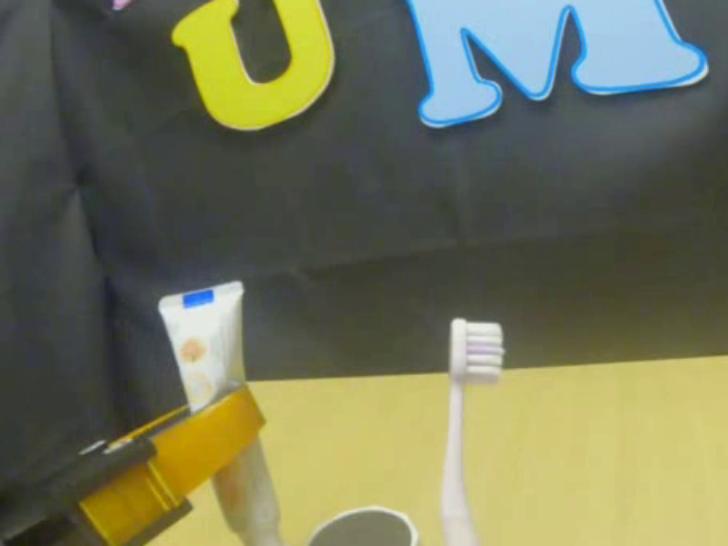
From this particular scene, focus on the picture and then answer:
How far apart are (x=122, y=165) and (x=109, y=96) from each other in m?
0.186

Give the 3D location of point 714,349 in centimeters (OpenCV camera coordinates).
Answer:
(43.7, 9.3, 53.3)

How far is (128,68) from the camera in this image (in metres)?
0.912

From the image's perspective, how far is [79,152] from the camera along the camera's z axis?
3.486 feet

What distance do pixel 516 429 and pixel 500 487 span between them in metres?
0.107

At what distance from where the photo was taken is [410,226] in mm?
730

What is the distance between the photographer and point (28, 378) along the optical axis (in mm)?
880

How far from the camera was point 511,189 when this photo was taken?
2.063ft

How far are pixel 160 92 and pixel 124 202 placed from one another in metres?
0.287

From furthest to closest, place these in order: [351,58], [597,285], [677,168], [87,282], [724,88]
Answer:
[87,282], [351,58], [597,285], [677,168], [724,88]

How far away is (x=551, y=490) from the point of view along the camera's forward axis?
0.411 metres

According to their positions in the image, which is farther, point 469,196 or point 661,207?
point 469,196

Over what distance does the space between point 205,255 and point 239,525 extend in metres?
0.773

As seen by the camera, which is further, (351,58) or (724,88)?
(351,58)

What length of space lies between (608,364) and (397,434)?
30.1 cm

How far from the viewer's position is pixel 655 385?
52.7 cm

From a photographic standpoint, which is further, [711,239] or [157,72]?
[157,72]

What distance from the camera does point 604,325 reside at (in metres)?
0.612

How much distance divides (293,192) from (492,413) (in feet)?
1.600

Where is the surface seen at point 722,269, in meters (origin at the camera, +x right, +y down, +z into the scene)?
(0.413, -0.023, 0.499)

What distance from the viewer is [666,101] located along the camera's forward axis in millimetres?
473

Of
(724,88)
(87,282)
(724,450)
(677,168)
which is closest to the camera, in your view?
(724,450)

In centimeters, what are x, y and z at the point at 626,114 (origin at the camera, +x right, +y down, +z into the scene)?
(28.1, -21.9, 50.8)
